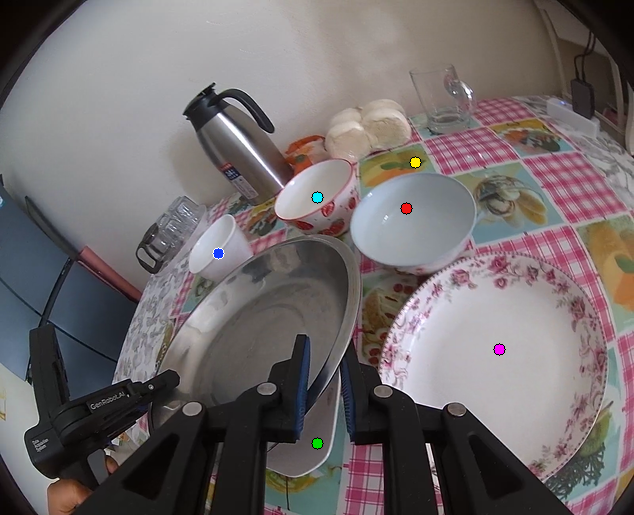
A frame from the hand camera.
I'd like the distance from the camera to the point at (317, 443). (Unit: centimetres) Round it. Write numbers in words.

Fifteen centimetres.

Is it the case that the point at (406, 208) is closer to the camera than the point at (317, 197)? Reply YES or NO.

YES.

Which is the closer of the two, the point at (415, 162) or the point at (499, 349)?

The point at (499, 349).

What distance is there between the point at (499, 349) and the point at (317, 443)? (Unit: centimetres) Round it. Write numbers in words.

Fifteen centimetres.

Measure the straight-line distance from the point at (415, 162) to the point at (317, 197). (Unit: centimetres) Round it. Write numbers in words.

Sixteen centimetres.

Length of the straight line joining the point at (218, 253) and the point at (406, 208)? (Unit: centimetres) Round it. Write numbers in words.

Twenty-six centimetres.

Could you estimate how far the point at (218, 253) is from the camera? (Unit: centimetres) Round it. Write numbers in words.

Thirty-three centimetres.

